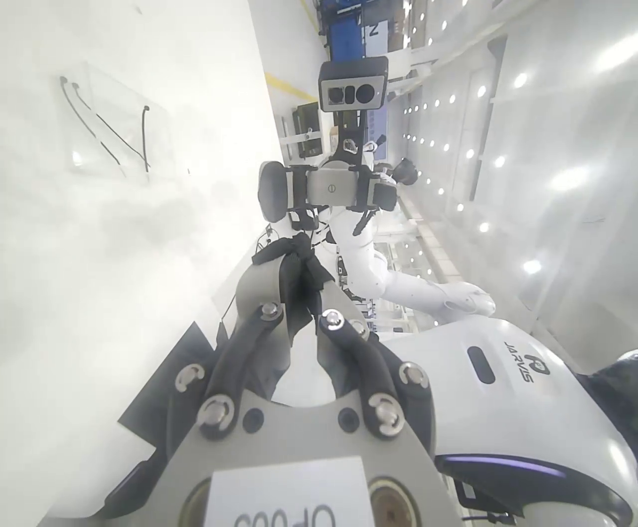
[request] Say the depth of pixel (467, 147).
[reply] 522.3 cm.
[request] Tell me how far into the scene pixel (84, 127) sits, measured from the camera.
[reply] 24.2 cm.
[request] Depth reading at pixel (384, 185)?
[reply] 21.9 cm.
[request] At what distance from the camera does pixel (544, 161) appear?
[reply] 358.9 cm.
[request] Hey, which is nearer the camera, pixel (228, 132) or pixel (123, 118)?
[reply] Pixel (123, 118).
